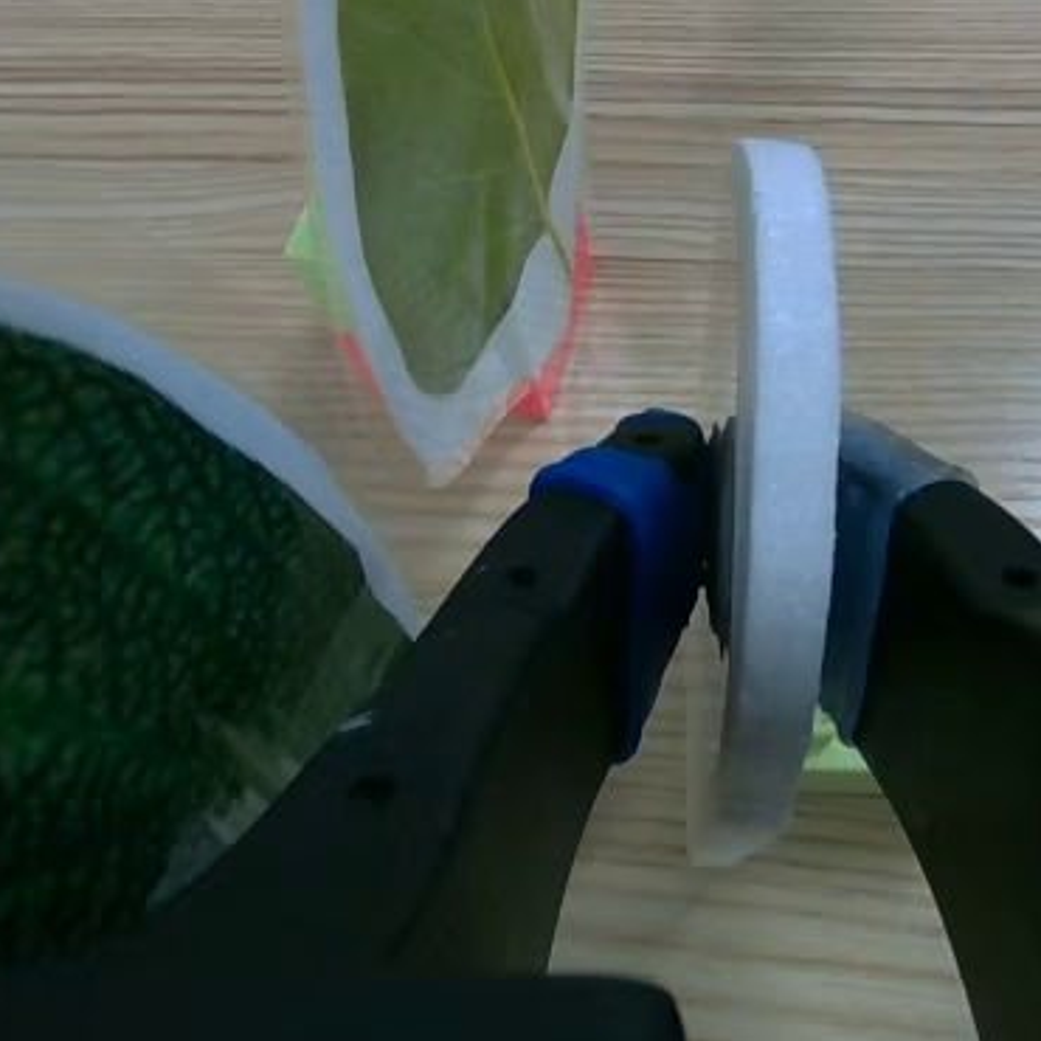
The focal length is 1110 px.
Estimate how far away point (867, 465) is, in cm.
13.8
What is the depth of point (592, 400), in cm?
18.6
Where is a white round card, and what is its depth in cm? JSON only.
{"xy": [783, 282], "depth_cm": 11.4}
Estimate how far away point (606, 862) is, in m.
0.152
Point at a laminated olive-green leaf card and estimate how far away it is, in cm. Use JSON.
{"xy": [445, 57], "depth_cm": 11.6}
